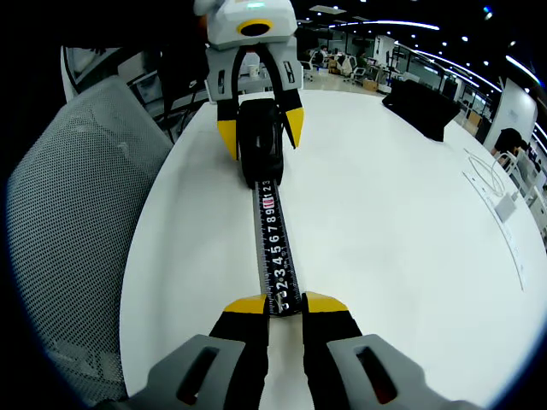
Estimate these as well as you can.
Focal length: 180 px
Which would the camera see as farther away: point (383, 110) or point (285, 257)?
Point (383, 110)
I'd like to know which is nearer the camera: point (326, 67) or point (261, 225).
Point (261, 225)
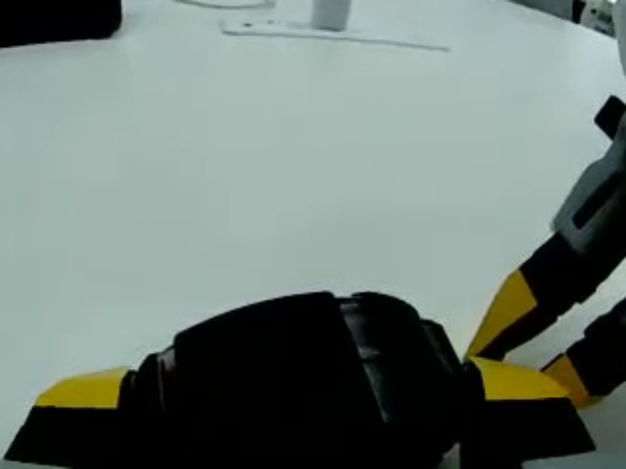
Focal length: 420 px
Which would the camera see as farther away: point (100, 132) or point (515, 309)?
Point (100, 132)
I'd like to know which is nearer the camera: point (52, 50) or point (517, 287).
Point (517, 287)
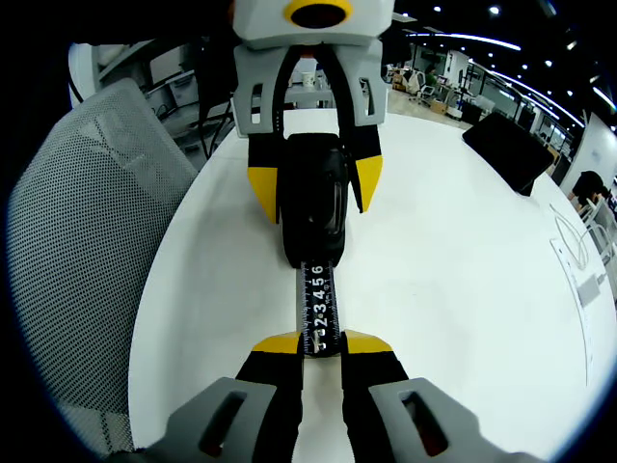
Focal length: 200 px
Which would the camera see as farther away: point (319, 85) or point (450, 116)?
Point (450, 116)
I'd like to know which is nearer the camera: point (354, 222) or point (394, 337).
Point (394, 337)
